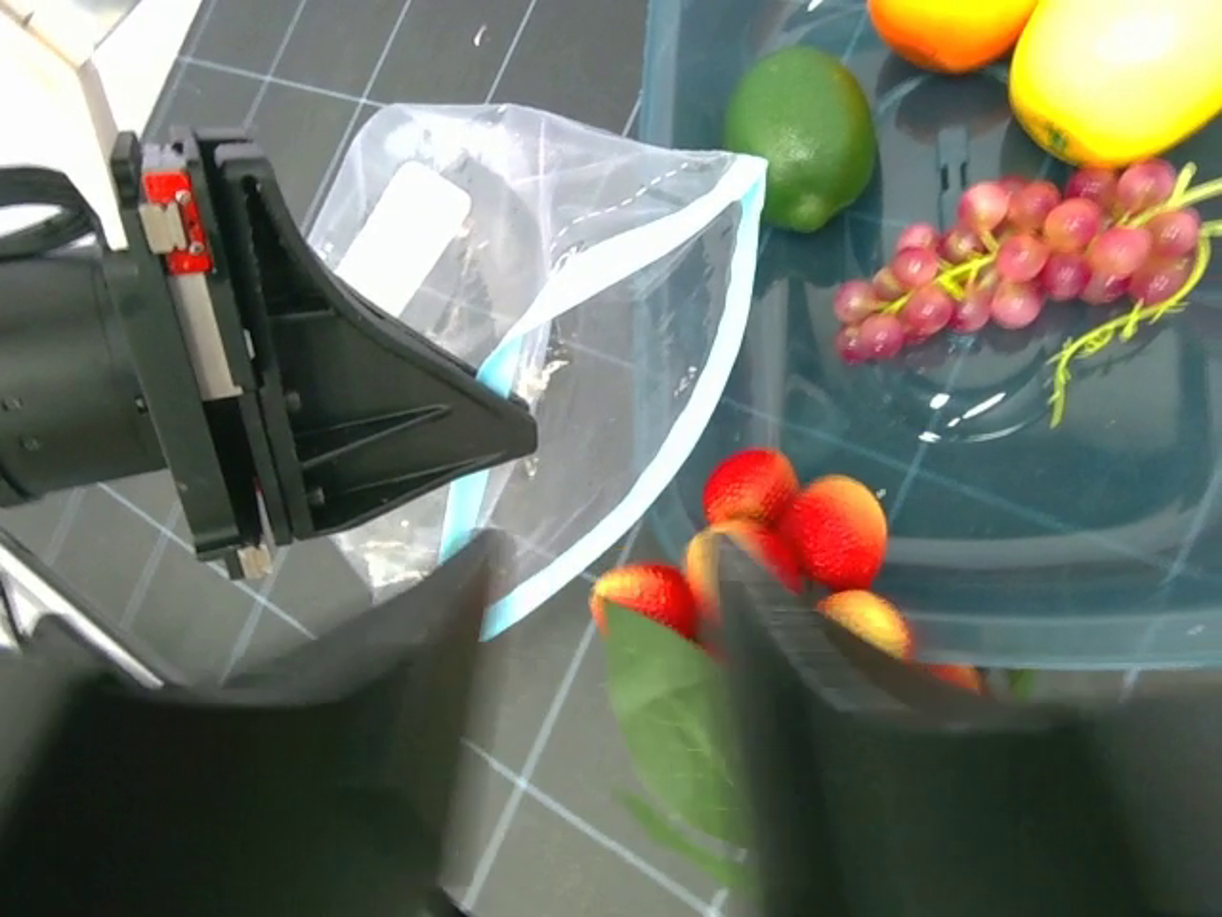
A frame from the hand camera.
The strawberry seen at column 833, row 526 less wide than 2 cm? (Y/N)
=> N
Give the depth of the green lime relative to the camera. I need it in centimeters. Just the number.
=> 32.2
Tell me the distance from the camera to the strawberry seen at column 833, row 526. I need it in centimeters. Just the number.
=> 25.4
